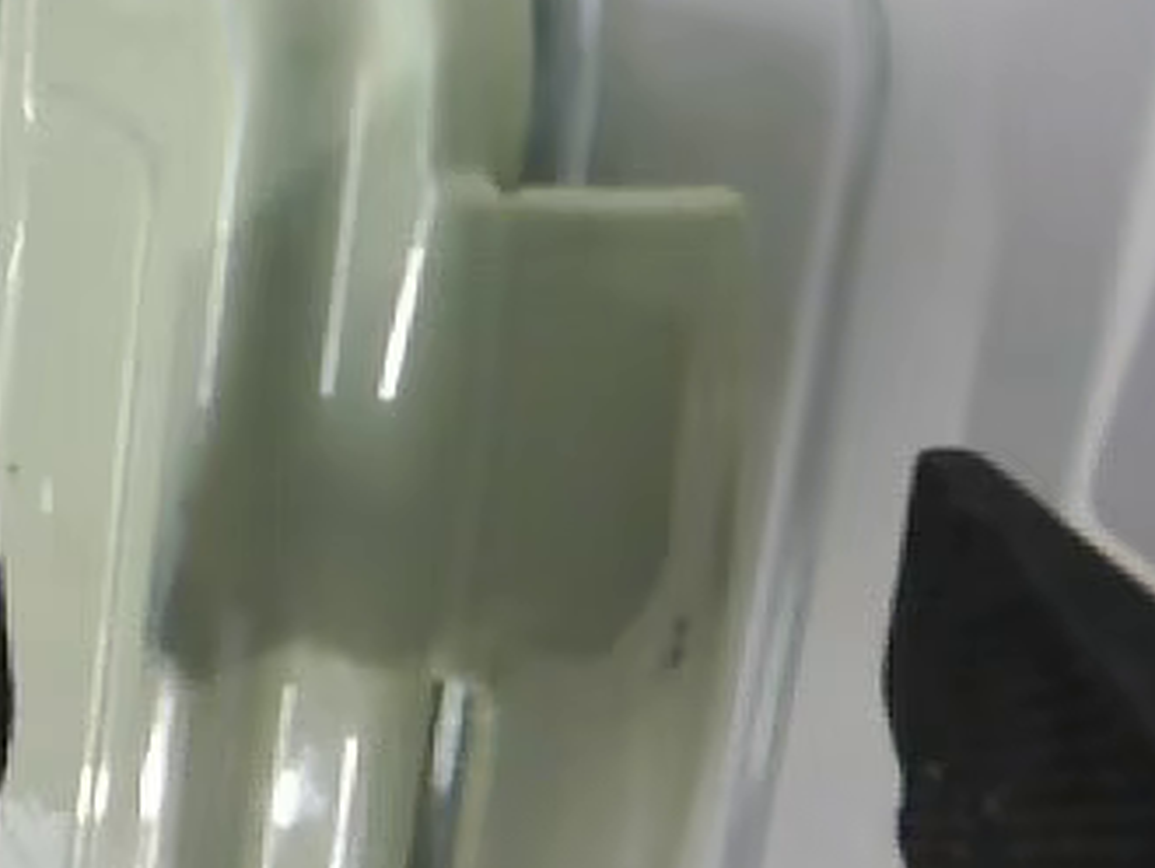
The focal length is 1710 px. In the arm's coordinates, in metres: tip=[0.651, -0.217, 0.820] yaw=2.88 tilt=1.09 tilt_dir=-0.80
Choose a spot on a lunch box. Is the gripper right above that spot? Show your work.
Lunch box: pixel (379, 453)
Spot straight below the gripper: (435, 573)
Gap right in the image ≈ 0.009 m, after correcting for the viewing angle (in raw pixels, the point is left of the landing spot)
Gap up in the image ≈ 0.010 m
Image right, in the arm's axes = (cos(yaw), sin(yaw)) = (cos(2.88), sin(2.88)) = (-0.966, 0.259)
Image up, in the arm's axes = (-sin(yaw), cos(yaw)) = (-0.259, -0.966)
Move = gap right × image right + gap up × image up = 0.009 × (-0.966, 0.259) + 0.010 × (-0.259, -0.966) = (-0.011, -0.007) m
New position = tip + move = (0.651, -0.217) + (-0.011, -0.007) = (0.640, -0.224) m
Length of the move = √((-0.011)² + (-0.007)²) = 0.013 m
Lined up (within 0.02 m)? 0.013 < 0.02, so yes
